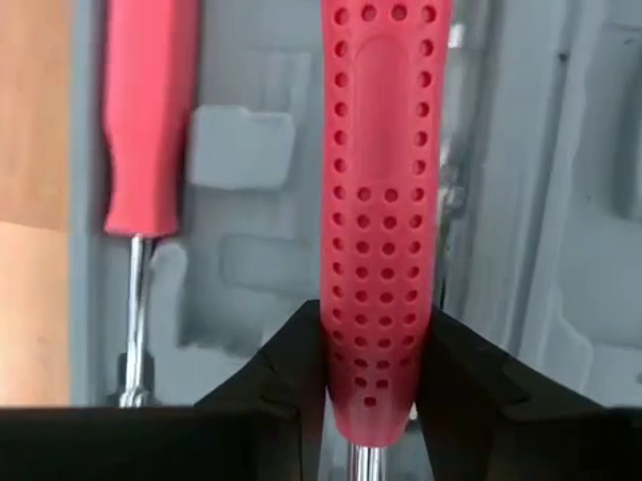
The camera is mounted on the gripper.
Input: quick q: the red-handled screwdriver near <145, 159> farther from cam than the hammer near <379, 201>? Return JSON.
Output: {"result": true}
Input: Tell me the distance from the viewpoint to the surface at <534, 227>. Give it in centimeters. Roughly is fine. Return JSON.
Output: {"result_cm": 13}
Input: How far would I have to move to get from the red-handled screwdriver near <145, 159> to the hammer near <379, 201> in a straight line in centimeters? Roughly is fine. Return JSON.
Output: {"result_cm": 9}
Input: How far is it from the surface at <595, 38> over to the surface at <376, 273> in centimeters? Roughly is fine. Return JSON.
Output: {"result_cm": 10}
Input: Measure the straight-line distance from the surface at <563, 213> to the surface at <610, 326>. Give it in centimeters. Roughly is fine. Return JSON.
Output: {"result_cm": 4}
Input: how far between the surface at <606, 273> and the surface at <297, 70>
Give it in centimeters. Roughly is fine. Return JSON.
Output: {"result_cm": 11}
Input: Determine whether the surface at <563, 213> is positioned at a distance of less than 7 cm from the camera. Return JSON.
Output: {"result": false}
